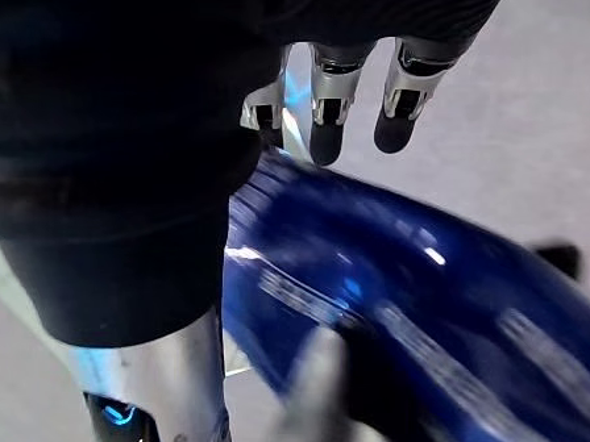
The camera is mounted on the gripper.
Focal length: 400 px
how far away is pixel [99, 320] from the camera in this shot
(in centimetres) About 6.1 centimeters.
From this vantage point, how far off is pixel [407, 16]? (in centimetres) About 6.8 centimeters.
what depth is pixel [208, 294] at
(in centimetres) About 7.1 centimeters.
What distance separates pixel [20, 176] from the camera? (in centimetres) About 5.0 centimeters.
